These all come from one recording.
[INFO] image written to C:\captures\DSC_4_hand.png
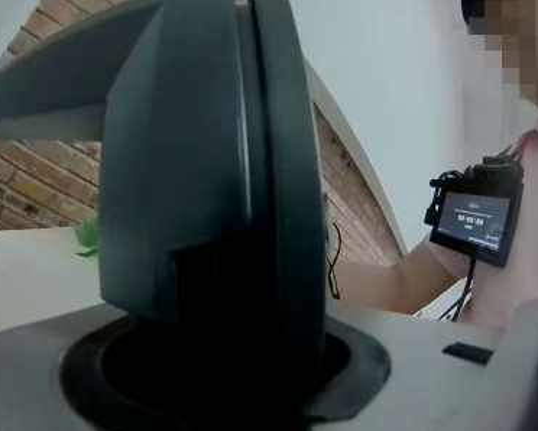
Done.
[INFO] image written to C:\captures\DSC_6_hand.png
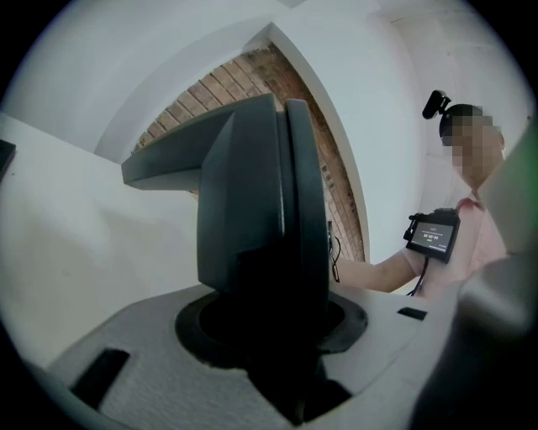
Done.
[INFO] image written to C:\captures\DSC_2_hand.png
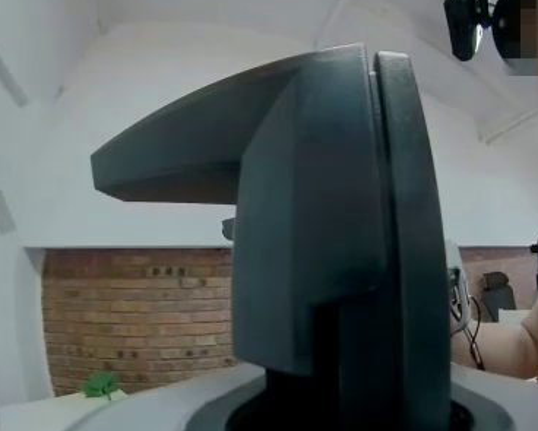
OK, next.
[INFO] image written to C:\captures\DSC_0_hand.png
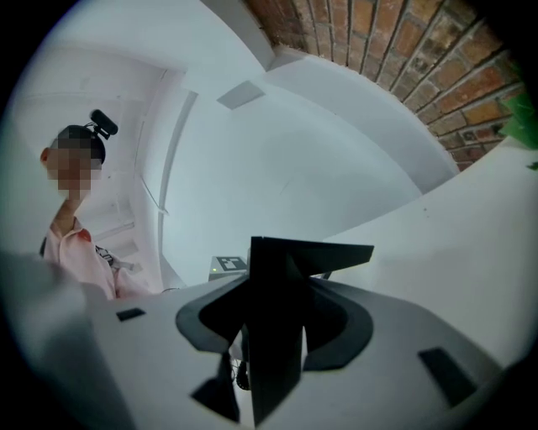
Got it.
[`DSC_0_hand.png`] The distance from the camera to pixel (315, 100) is 15in.
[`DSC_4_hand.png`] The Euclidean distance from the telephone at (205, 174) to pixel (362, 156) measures 38in.
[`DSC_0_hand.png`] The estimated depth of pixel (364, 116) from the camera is 13in.
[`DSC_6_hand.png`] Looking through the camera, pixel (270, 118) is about 3in away.
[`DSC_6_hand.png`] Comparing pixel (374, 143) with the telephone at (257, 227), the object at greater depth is pixel (374, 143).
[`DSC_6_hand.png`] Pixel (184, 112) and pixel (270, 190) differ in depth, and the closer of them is pixel (270, 190).
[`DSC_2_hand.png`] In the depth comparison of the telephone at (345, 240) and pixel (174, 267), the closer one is the telephone at (345, 240).
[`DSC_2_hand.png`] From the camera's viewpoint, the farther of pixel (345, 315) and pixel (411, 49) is pixel (411, 49).
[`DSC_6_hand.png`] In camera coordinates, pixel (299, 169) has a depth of 3in.
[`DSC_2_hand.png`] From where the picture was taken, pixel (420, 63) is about 61in away.
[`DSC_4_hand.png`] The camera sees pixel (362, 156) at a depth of 35in.
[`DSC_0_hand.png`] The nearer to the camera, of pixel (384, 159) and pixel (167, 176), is pixel (384, 159).
